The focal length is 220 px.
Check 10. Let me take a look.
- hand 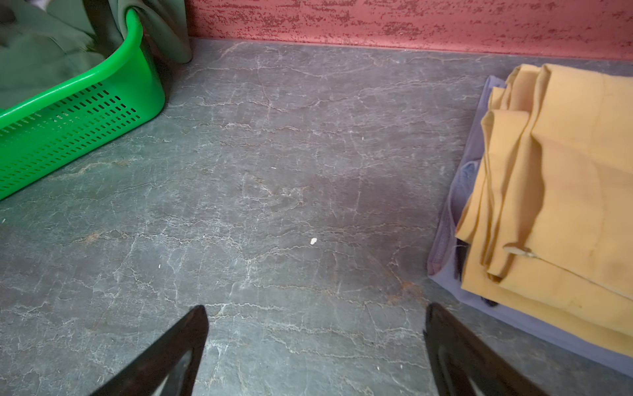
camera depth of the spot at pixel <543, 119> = 17.3 cm
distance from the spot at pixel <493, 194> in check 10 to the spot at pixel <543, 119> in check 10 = 6.7 cm
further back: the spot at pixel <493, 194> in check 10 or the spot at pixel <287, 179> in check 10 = the spot at pixel <287, 179> in check 10
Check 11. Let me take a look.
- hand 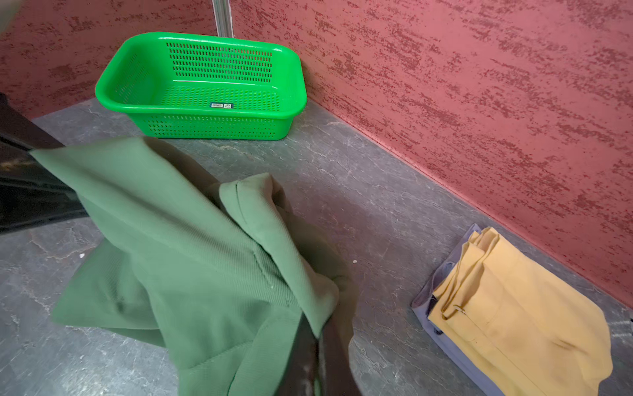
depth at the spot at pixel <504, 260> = 35.6 cm
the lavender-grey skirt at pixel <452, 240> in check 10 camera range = 19.3 cm
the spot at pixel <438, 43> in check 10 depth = 32.4 cm
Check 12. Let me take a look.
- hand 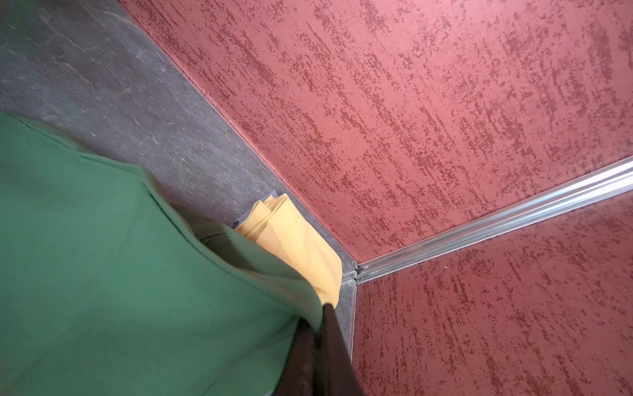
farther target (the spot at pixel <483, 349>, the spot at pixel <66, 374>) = the spot at pixel <483, 349>
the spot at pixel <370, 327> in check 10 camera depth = 19.2 cm
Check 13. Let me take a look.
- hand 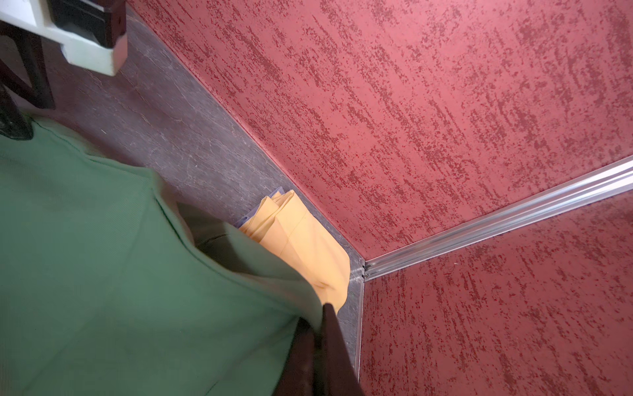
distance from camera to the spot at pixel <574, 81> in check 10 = 17.2 cm
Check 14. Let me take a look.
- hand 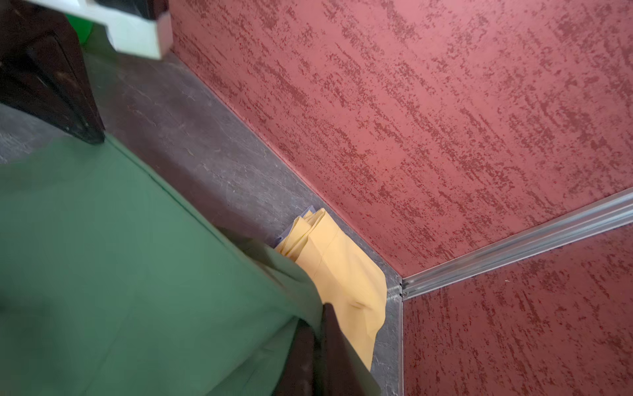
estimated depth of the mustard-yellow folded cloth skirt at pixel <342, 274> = 35.8 cm
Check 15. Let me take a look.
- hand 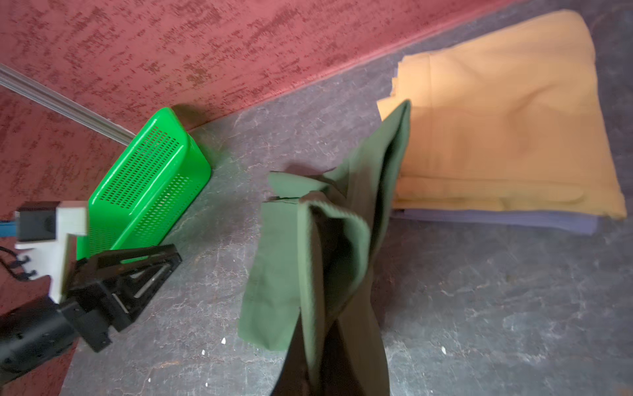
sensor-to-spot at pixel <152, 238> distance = 52.0 cm
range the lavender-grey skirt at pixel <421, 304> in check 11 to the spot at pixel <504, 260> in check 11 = 14.9 cm
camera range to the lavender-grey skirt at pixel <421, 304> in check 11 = 36.0 cm
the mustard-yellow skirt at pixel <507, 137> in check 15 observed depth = 21.7 cm
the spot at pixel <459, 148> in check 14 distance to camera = 40.6 cm
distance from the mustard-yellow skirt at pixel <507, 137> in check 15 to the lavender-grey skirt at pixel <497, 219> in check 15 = 8.8 cm
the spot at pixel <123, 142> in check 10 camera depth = 32.9 cm
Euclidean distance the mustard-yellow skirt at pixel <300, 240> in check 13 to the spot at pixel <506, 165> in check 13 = 41.0 cm
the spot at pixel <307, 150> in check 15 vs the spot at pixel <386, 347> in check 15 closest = the spot at pixel <386, 347> in check 15
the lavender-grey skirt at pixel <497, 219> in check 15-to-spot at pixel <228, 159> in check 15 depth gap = 28.6 cm
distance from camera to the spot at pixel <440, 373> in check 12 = 38.0 cm
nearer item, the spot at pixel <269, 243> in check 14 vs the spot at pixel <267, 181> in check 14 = the spot at pixel <269, 243> in check 14
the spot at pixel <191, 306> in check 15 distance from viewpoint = 43.4 cm
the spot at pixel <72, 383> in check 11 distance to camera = 26.0 cm
